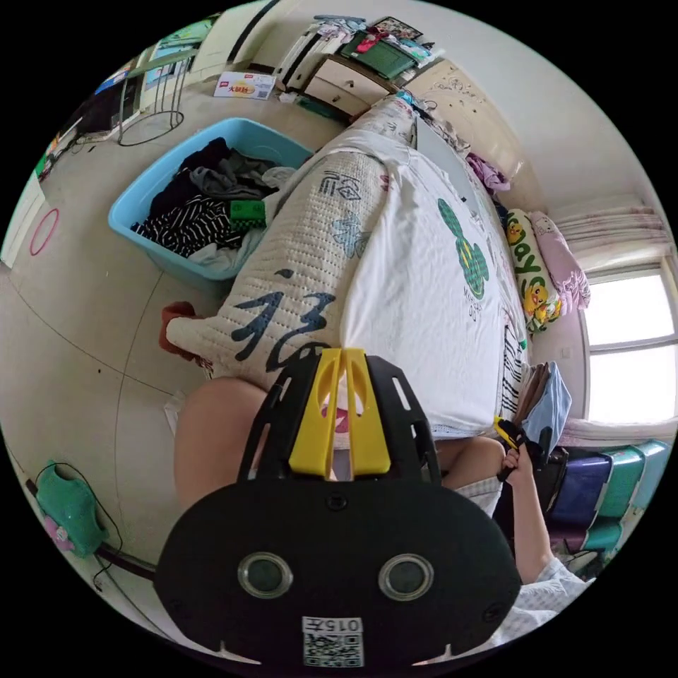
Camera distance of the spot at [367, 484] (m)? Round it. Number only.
0.05

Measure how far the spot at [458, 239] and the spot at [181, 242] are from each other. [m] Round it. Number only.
0.66

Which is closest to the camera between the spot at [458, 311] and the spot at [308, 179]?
spot at [308, 179]

